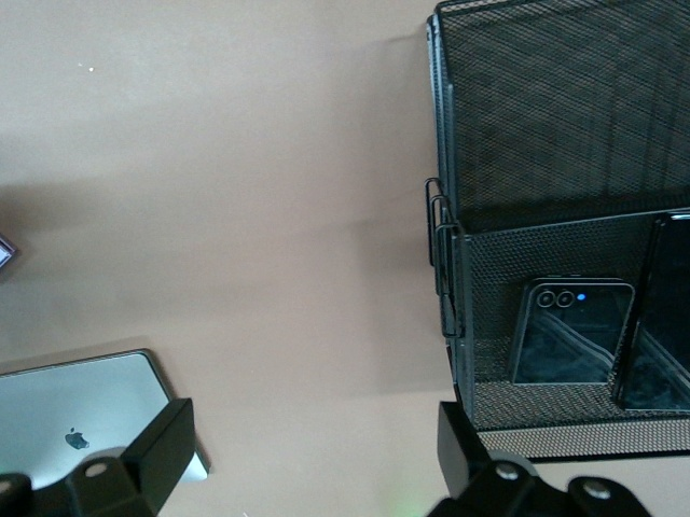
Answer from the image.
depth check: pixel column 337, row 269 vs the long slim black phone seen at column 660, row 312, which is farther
Pixel column 337, row 269

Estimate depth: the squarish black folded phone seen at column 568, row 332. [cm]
29.3 centimetres

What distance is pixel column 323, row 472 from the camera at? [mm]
555 millimetres

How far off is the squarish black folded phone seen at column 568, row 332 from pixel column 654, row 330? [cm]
5.9 centimetres

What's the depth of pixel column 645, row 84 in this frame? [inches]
13.7 inches

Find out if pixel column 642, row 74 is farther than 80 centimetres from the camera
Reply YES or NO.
NO

